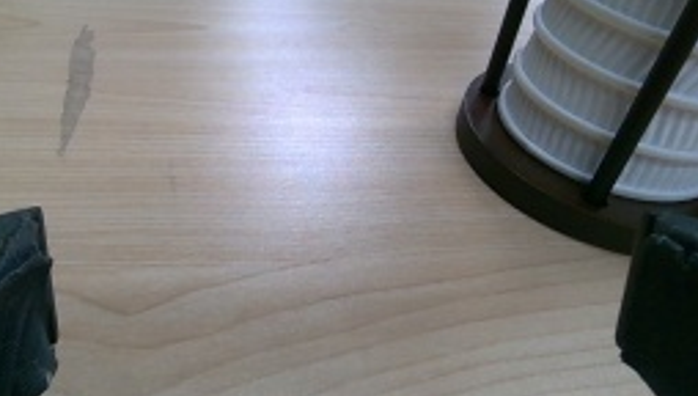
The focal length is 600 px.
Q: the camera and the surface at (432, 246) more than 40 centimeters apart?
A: no
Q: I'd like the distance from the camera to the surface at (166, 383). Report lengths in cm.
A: 13.1 centimeters
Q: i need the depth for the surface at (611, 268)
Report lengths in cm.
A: 19.4 centimeters
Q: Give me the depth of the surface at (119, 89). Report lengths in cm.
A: 21.9 centimeters
